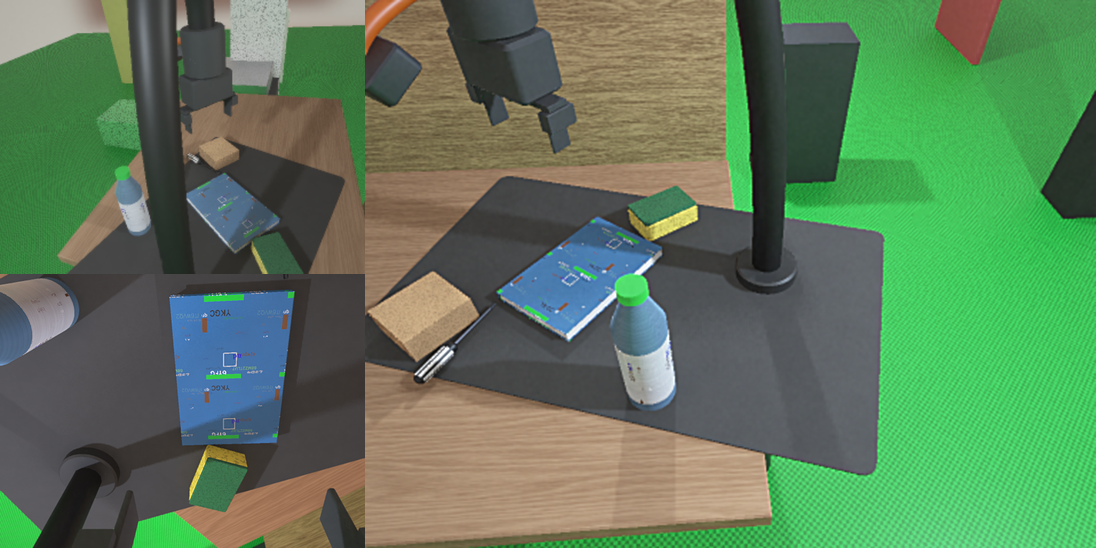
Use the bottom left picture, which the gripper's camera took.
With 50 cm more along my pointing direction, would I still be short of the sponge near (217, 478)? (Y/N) N
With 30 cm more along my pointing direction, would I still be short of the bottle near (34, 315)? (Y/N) N
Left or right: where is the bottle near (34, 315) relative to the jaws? left
